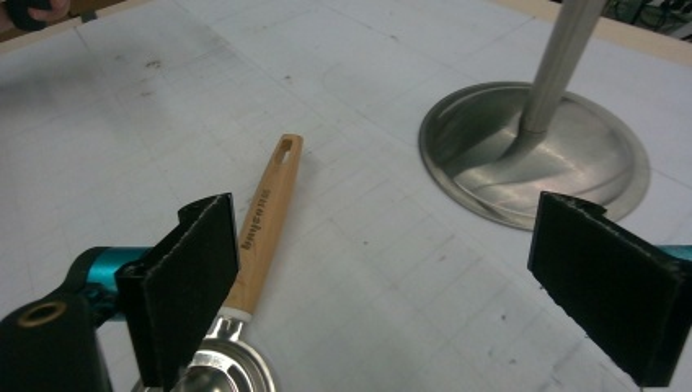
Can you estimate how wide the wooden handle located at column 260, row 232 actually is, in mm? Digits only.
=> 20
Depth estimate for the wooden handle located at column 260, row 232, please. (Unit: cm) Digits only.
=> 19.6
